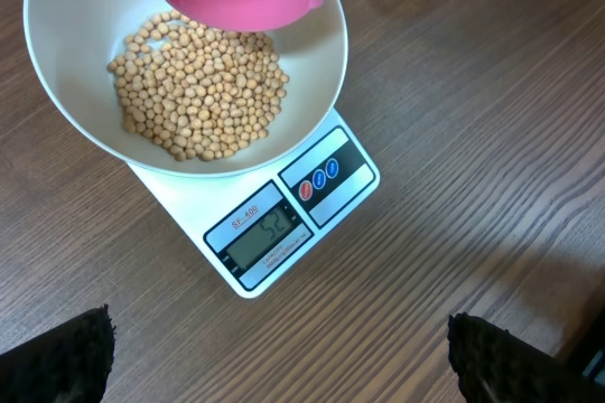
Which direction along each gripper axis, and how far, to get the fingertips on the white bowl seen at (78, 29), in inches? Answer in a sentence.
The white bowl is 4.8 in left, 2.8 in up and 6.3 in forward.
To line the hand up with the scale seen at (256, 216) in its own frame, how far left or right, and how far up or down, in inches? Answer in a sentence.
The alignment correction needed for the scale seen at (256, 216) in the gripper frame is 1.0 in left and 2.2 in down.
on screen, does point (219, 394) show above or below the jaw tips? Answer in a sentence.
Point (219, 394) appears below the jaw tips in the picture.
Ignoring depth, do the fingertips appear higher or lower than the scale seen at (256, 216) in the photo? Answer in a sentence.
In the photo, the fingertips appear lower than the scale seen at (256, 216).
